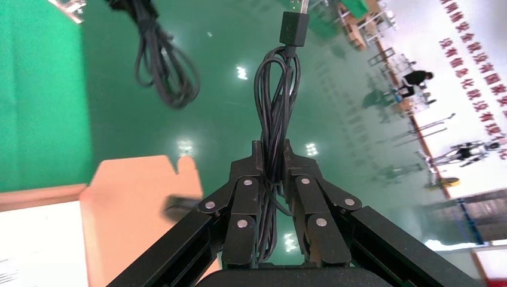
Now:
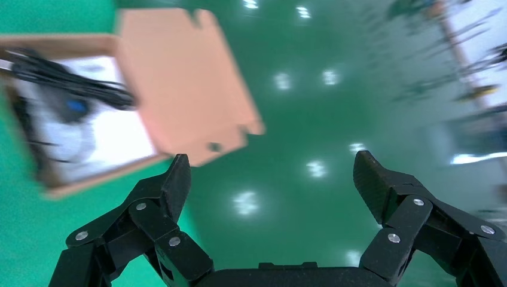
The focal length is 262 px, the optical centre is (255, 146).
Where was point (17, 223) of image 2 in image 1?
out of view
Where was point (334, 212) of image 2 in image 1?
out of view
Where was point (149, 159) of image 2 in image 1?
out of view
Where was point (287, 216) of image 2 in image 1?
out of view
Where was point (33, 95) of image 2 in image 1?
out of view
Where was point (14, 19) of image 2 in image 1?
out of view
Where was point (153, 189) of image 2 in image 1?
on the gripper
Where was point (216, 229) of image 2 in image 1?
out of view
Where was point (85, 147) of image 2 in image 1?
out of view
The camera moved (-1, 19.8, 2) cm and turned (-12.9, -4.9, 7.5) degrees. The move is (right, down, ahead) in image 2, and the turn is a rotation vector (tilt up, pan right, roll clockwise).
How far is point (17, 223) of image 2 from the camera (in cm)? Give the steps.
Same point in image 1: out of view, so can't triangulate
Estimated depth: about 36.7 cm
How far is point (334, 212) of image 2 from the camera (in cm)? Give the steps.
Same point in image 1: out of view, so can't triangulate
Estimated depth: about 76.1 cm
